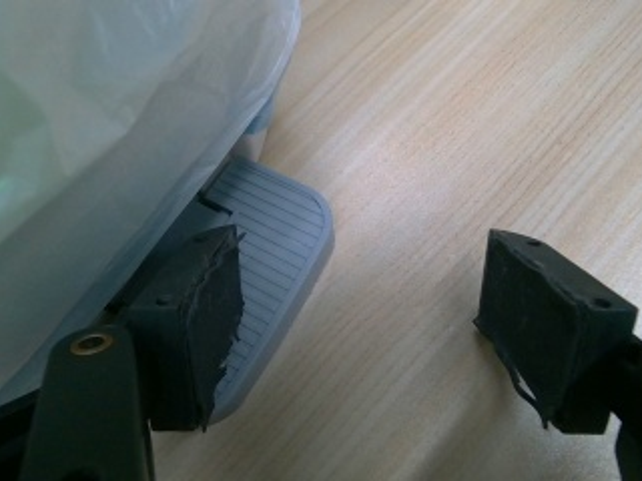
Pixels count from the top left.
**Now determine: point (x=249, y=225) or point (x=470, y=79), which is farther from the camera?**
point (x=470, y=79)

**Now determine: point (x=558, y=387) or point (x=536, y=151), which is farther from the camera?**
point (x=536, y=151)

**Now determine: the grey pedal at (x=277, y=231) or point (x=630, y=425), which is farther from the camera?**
the grey pedal at (x=277, y=231)

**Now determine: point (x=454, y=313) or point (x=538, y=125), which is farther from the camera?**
point (x=538, y=125)

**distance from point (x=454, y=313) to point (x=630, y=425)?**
about 5.0 centimeters

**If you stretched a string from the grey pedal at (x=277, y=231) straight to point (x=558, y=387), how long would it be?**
about 7.5 centimeters

